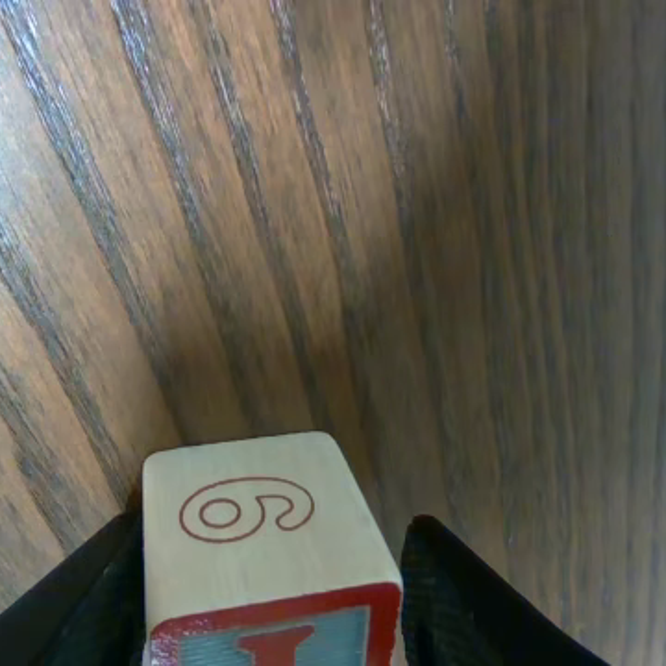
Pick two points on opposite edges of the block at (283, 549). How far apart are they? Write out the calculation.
Real span ≈ 3.0 cm
Edge pixels: (145, 549), (387, 549)
Span in the image = 387 − 145 = 242 px
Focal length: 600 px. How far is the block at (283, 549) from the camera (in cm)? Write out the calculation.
Distance = focal length × real span / span in the image = 600 × 3.0 / 242 = 7.4 cm
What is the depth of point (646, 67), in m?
0.080
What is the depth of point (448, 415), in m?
0.101
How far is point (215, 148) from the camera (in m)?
0.074
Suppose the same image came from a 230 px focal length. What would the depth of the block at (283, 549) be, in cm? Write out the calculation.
Distance = focal length × real span / span in the image = 230 × 3.0 / 242 = 2.9 cm
